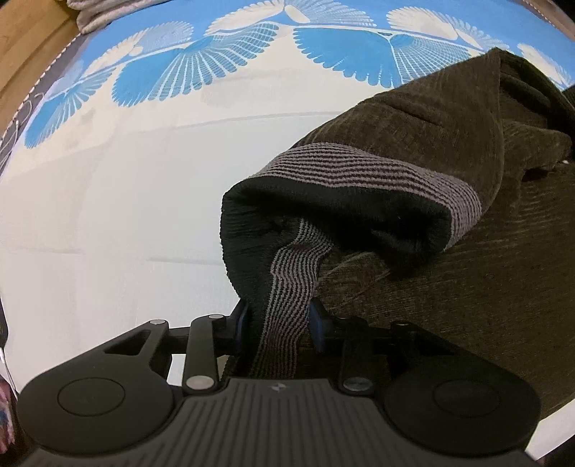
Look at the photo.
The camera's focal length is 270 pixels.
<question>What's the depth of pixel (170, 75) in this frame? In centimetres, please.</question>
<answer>28.8 cm.</answer>
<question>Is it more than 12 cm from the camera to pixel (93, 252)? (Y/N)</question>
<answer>Y.</answer>
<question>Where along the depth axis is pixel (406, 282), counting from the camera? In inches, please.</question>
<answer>6.0 in.</answer>
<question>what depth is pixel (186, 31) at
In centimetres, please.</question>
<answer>34.0 cm.</answer>
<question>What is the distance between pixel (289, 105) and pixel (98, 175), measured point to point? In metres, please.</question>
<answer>0.221 m.</answer>
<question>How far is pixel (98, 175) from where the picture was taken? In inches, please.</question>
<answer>9.6 in.</answer>
